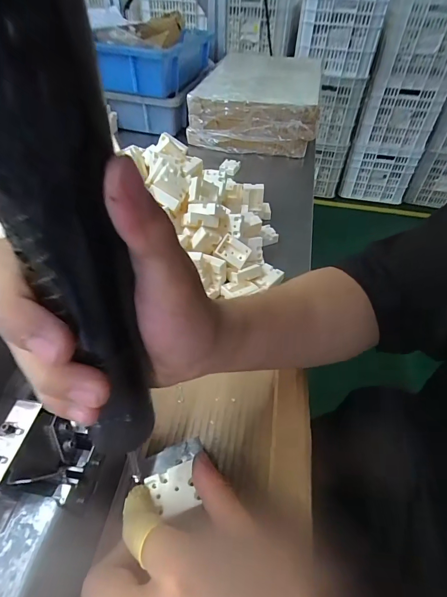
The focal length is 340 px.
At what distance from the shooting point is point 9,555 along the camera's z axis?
0.162 metres

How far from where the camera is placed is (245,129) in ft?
2.142

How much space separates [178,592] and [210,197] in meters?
0.355

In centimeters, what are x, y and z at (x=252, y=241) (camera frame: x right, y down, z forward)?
(3.6, -6.9, 41.4)

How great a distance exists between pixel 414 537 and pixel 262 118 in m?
0.644

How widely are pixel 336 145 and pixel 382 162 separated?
0.939 feet

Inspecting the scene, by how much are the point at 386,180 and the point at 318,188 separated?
0.383 meters

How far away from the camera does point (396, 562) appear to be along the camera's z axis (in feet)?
0.891

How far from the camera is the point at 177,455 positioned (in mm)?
251

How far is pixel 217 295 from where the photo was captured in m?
0.389

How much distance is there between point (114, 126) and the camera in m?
0.739

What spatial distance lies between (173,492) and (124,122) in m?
0.743

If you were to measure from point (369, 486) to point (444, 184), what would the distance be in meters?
2.162

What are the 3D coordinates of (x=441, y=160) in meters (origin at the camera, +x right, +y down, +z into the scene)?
(1.183, -0.748, 1.841)

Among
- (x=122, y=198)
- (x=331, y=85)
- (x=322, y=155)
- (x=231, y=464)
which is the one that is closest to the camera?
(x=122, y=198)

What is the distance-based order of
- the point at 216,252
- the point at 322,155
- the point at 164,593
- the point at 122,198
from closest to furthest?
the point at 122,198 → the point at 164,593 → the point at 216,252 → the point at 322,155

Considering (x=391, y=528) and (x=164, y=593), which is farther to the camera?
(x=391, y=528)

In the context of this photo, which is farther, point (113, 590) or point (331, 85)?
point (331, 85)

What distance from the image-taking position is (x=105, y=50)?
0.608m

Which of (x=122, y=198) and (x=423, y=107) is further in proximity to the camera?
(x=423, y=107)

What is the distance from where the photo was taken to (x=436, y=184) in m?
1.956

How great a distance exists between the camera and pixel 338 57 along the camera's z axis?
4.725 feet

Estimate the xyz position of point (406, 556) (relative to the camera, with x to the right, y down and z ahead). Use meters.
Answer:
(0.146, 0.205, 0.271)
